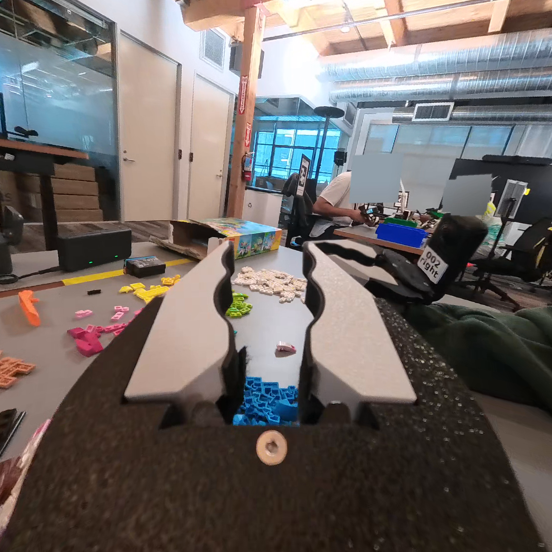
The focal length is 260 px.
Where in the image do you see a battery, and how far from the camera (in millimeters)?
[144,266], 424 millimeters

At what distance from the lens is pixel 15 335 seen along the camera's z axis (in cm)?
25.0

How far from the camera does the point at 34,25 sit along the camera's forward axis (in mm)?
2478

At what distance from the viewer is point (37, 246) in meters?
2.358

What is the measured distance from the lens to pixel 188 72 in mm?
3877

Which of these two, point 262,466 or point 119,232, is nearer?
point 262,466

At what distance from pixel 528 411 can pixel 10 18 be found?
4.394m

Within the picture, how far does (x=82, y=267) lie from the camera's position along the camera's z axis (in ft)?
1.360

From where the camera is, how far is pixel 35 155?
1191 millimetres

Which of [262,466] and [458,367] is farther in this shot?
[458,367]

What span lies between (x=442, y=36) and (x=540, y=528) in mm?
5885

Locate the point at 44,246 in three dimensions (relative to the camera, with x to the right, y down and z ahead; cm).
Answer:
(-224.6, -29.2, 239.6)

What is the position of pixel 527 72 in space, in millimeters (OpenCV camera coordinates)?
(3488, -2841, 3607)

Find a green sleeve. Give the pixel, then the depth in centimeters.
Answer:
(492,344), 29.8 centimeters

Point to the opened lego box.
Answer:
(228, 235)

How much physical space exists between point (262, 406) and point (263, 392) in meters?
0.013

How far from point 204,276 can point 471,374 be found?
13.65 inches

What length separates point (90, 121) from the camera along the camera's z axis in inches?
122.41

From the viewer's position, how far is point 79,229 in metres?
3.066

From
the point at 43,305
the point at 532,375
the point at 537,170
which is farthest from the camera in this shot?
the point at 537,170

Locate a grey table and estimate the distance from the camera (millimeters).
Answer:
(270, 324), 354 millimeters
